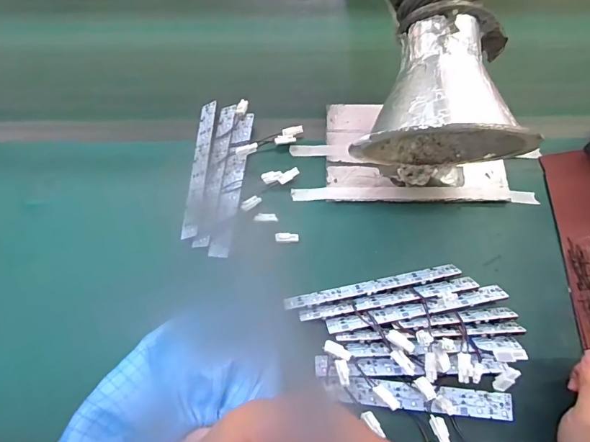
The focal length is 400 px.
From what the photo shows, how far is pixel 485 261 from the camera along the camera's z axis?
46.3cm

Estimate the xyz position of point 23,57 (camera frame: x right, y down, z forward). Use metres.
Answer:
(-0.403, -0.243, 0.608)

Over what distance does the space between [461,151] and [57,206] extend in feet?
1.617

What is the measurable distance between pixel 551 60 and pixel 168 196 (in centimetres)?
59.8

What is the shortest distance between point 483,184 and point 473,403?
0.815 feet

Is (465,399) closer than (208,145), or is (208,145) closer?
(465,399)

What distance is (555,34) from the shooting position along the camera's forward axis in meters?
0.602

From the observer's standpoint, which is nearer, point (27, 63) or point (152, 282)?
point (152, 282)

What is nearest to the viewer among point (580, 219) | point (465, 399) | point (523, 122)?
point (465, 399)

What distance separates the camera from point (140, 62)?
1.962 ft

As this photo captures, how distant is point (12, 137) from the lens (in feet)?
1.784

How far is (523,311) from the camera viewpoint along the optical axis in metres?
0.434

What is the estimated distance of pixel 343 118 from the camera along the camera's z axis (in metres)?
0.533

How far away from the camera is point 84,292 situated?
18.92 inches

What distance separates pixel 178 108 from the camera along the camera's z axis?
0.581m

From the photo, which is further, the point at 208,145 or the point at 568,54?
the point at 568,54

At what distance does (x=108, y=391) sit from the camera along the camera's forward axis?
177 millimetres

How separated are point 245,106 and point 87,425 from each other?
43.1cm

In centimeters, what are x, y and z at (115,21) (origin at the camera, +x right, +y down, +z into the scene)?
(-27.3, -30.4, 62.1)

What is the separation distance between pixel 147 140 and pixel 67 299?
0.230 m

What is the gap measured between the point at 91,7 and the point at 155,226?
392 mm

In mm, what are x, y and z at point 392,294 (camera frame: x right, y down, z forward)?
(107, 79, 435)

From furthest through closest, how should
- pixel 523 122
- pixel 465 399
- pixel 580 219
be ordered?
pixel 523 122 → pixel 580 219 → pixel 465 399
